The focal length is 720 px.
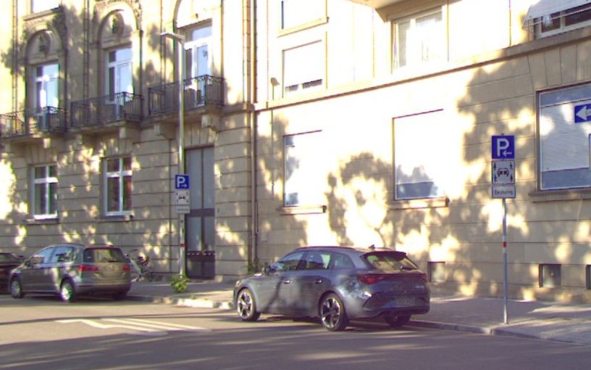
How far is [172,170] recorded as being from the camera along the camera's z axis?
21.0m

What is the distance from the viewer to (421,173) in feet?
59.7

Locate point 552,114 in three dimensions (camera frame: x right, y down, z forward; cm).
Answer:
(560, -149, 1508)

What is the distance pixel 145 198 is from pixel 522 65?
15417 millimetres

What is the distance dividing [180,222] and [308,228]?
617 cm

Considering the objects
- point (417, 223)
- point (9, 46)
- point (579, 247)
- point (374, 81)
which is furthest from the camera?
point (9, 46)

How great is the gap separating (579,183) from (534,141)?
1.41m

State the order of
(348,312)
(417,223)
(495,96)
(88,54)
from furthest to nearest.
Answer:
(88,54), (417,223), (495,96), (348,312)

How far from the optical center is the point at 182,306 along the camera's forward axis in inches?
715

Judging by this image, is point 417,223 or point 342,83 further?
point 342,83

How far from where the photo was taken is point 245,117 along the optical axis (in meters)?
23.2

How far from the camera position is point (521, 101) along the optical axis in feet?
51.2

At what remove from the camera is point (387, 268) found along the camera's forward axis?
1195 centimetres

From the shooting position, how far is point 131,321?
14024 millimetres

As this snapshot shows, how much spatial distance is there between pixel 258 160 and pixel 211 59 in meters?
3.89

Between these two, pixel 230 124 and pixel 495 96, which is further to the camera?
pixel 230 124

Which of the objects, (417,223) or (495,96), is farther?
(417,223)

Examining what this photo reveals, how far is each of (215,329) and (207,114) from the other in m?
12.2

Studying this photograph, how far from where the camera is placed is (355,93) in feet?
65.4

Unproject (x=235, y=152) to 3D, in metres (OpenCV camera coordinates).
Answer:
(-1.84, -0.97, 23.40)

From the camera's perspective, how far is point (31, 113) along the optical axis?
3181 centimetres

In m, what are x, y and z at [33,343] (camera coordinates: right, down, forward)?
(-3.91, 2.33, 11.49)

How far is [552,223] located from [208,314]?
7544mm
